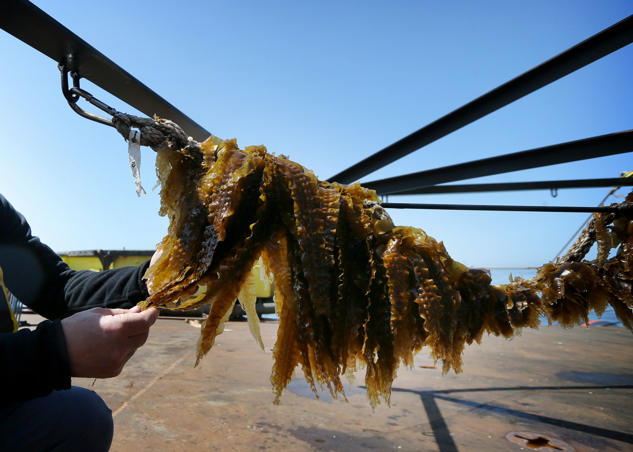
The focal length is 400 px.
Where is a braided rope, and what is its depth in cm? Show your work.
Position in the image: (161, 135)
Opposite edges: (112, 118), (201, 151)
Span in the image = √((201 - 112)² + (151 - 118)²) = 95 px
True span ≈ 13.7 cm
Depth = focal length × true span / span in the image = 400 × 13.7 / 95 = 57.7 cm
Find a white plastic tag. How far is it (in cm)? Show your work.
Position in the image: (135, 159)
Opposite edges: (132, 130), (138, 195)
Span in the image = √((138 - 132)² + (195 - 130)²) = 65 px
True span ≈ 9.2 cm
Depth = focal length × true span / span in the image = 400 × 9.2 / 65 = 56.6 cm
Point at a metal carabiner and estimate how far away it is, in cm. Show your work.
Position in the image: (88, 97)
Opposite edges: (57, 66), (129, 126)
Span in the image = √((129 - 57)² + (126 - 66)²) = 94 px
True span ≈ 12.7 cm
Depth = focal length × true span / span in the image = 400 × 12.7 / 94 = 54.0 cm
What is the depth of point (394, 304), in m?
0.583
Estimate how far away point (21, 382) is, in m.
0.502
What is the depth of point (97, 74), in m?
0.562
